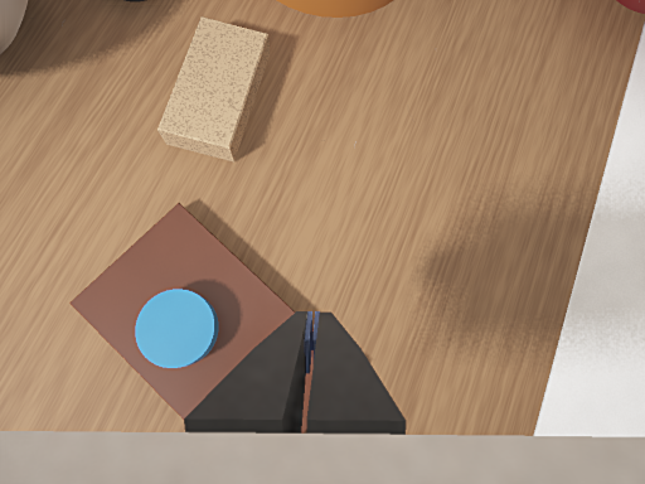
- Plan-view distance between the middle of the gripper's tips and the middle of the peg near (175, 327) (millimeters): 58 mm
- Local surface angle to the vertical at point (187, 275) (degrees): 90 deg
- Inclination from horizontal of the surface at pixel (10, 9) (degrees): 60 deg
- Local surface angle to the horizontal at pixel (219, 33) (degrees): 0 deg
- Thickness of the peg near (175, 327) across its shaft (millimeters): 33 mm
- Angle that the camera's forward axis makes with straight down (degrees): 14 deg
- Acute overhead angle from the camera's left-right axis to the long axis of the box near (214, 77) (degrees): 76 deg
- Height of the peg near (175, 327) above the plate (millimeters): 11 mm
